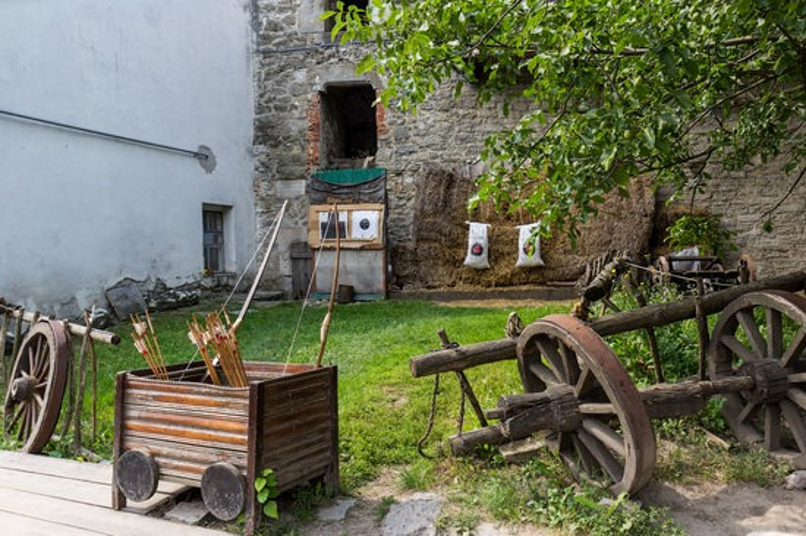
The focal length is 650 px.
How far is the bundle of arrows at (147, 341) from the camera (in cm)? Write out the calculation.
Edges: (137, 314), (158, 378)
Actual size ≈ 34.7 cm
Size in the image = √((158 − 137)² + (378 − 314)²) = 67 px
Distance from the camera = focal length × actual size / size in the image = 650 × 34.7 / 67 = 336.6 cm
